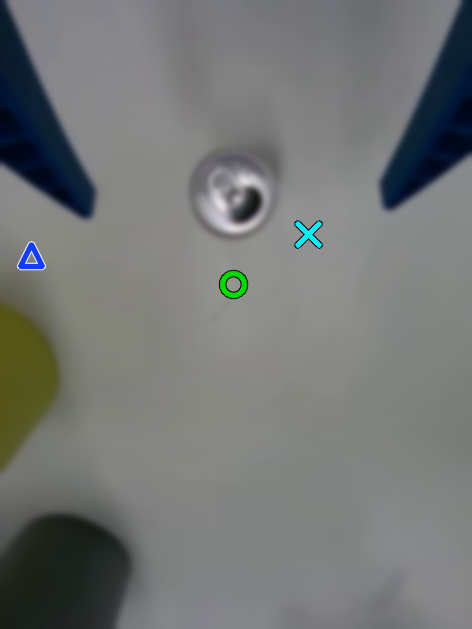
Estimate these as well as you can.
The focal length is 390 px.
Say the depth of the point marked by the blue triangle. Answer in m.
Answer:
0.357 metres
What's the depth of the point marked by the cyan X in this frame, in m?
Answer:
0.322 metres
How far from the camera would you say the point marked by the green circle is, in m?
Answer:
0.345 metres
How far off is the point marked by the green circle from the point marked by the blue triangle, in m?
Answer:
0.190 metres
